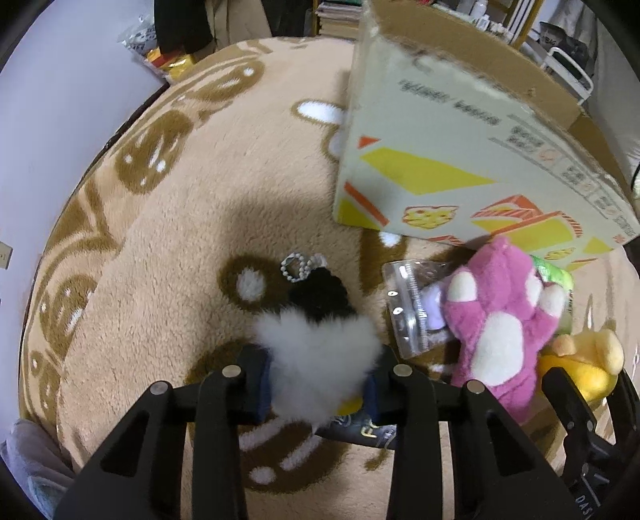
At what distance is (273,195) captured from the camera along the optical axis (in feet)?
0.507

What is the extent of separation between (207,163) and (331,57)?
0.668ft

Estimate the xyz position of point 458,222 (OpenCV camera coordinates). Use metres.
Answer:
(0.078, -0.021, 0.119)

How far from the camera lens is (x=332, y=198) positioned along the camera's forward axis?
6.08 inches

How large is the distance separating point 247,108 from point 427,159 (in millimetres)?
177

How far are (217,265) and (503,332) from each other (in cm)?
16.9

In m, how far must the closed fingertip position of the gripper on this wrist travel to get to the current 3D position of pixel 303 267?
0.033

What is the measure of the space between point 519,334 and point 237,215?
0.601 feet

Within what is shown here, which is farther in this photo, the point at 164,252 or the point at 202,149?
the point at 202,149

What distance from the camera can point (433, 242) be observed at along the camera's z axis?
15.3 centimetres

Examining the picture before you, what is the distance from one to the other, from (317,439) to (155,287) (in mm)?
140

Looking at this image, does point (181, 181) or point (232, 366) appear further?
point (181, 181)

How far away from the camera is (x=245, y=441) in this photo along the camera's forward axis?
0.370 ft

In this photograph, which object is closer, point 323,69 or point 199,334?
point 199,334

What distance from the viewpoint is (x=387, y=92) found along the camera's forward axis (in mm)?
58

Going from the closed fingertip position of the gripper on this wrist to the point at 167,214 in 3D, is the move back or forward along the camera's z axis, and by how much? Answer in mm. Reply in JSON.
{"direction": "forward", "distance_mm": 24}

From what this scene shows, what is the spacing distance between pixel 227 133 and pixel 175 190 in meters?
0.063

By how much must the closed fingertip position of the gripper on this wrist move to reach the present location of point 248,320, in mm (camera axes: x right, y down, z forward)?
(-38, -1, 2)

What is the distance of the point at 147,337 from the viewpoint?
127 mm

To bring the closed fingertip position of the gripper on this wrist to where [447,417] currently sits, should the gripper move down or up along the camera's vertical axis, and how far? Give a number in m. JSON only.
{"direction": "down", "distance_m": 0.018}

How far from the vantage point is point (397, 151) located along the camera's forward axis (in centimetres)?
8.1

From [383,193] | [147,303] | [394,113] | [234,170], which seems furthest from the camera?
[234,170]

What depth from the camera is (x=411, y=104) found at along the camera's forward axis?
60mm

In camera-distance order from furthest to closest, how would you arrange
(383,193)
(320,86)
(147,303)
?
(320,86), (147,303), (383,193)

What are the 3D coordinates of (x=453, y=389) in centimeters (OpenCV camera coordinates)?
(4.9, 4.6, 7.0)

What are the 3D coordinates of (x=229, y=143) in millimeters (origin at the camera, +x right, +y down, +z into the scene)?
(-69, -94, 172)

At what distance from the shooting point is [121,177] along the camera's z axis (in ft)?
0.562
